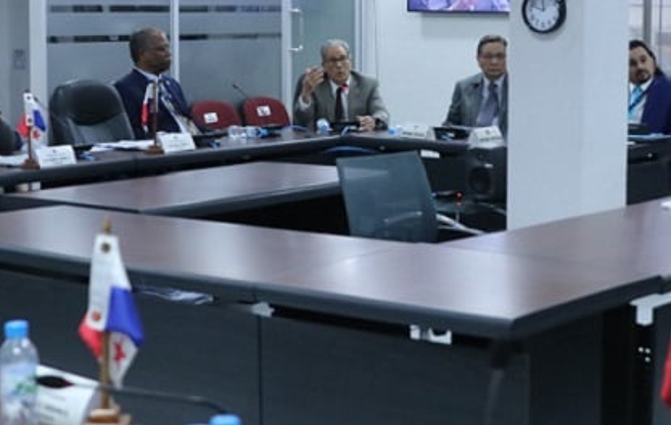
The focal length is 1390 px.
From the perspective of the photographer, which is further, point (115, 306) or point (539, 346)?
point (539, 346)

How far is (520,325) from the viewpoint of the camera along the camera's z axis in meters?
2.79

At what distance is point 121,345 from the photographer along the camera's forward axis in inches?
93.3

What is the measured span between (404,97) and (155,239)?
24.5ft

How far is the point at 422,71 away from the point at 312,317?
299 inches

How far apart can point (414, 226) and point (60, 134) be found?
2.79 m

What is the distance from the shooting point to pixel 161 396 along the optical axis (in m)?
2.13

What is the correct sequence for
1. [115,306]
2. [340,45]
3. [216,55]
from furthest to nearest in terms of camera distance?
[216,55], [340,45], [115,306]

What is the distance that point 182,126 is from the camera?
7598mm

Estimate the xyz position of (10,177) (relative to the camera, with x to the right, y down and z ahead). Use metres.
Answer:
(-1.35, -0.14, 5.79)

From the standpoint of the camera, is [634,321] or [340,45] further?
[340,45]

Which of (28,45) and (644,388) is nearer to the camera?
(644,388)

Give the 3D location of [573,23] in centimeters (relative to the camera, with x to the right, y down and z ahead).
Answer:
(112, -89, 654)

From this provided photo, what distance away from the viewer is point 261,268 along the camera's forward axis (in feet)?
11.1

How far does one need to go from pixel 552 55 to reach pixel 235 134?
5.78 feet

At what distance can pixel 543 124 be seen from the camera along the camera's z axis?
263 inches

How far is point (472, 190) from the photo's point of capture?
6.96 metres

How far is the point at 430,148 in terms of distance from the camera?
24.4ft

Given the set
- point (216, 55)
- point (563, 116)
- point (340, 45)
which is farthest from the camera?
point (216, 55)

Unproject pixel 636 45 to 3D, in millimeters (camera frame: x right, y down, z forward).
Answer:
(1845, -1022, 8543)

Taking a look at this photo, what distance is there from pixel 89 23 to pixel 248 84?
152cm

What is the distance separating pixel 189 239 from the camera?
12.5ft

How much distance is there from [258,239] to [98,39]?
571 centimetres
